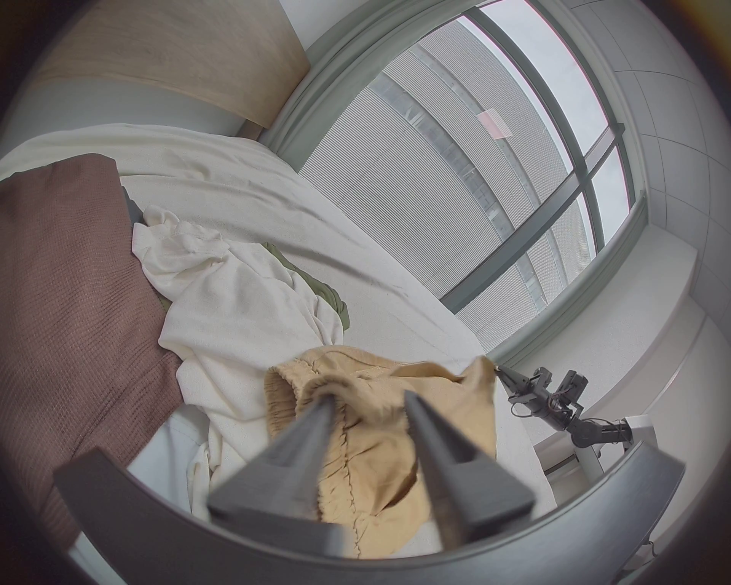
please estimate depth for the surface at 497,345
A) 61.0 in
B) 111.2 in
A
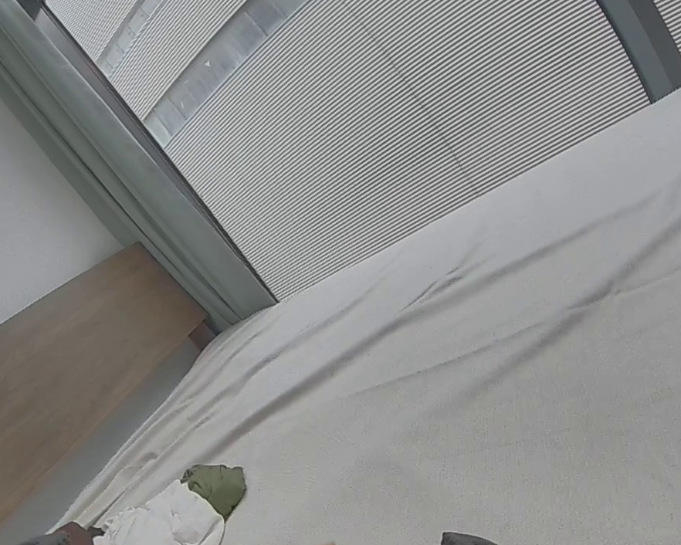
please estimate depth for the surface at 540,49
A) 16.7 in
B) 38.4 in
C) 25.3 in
B
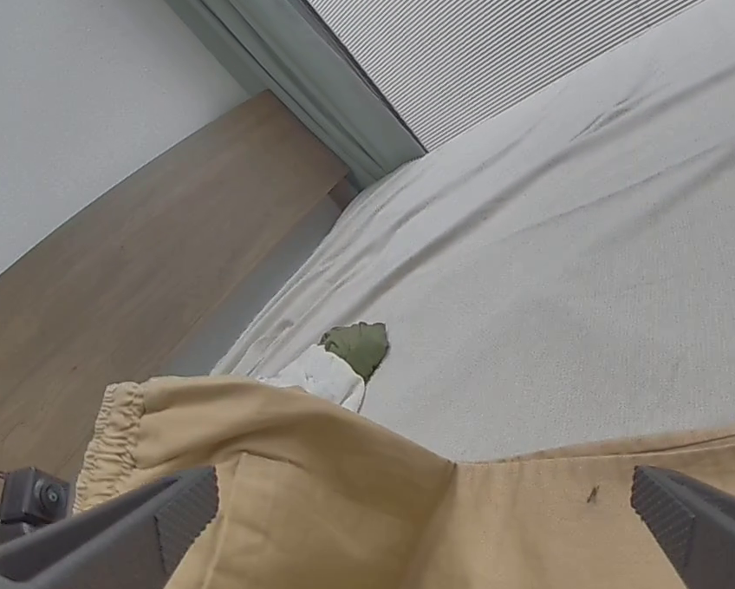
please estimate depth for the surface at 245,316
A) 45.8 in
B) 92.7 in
A
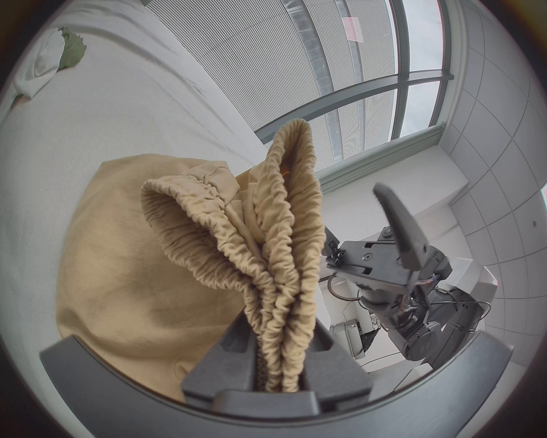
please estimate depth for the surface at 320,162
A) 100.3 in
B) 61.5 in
B
